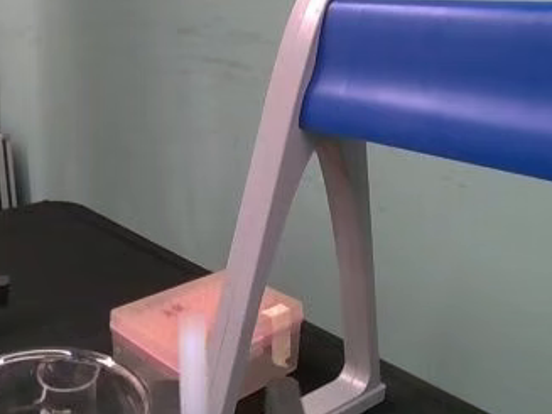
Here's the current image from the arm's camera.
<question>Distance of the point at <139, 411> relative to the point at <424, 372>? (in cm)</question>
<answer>About 65.0 cm.</answer>
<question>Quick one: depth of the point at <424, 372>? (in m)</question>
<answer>About 0.868 m.</answer>
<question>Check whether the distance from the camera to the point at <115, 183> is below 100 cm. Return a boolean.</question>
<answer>False</answer>
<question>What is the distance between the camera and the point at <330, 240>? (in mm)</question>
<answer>About 923 mm.</answer>
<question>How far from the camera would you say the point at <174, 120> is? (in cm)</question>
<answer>About 111.6 cm.</answer>
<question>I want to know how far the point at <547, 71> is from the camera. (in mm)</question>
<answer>About 267 mm.</answer>
